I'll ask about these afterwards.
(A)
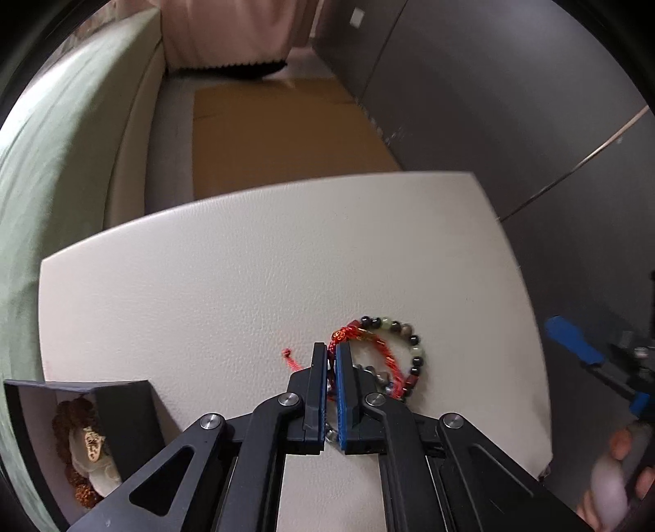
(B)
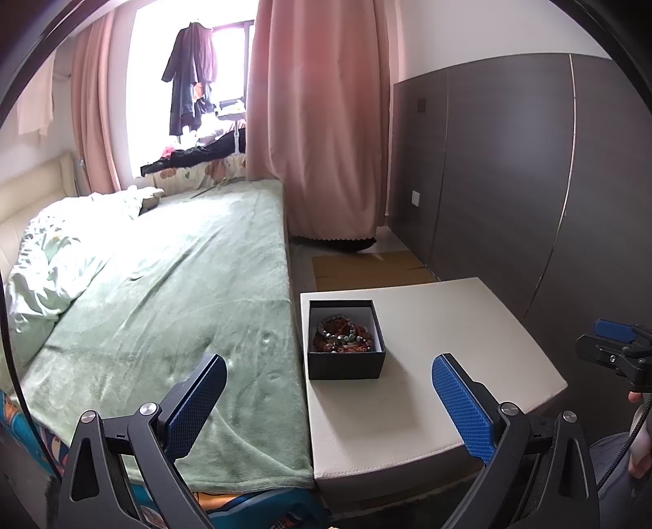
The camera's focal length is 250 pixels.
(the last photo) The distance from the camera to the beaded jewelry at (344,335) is 38 cm.
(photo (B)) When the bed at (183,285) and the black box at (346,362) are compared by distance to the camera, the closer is the black box.
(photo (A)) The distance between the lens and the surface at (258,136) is 71 cm.
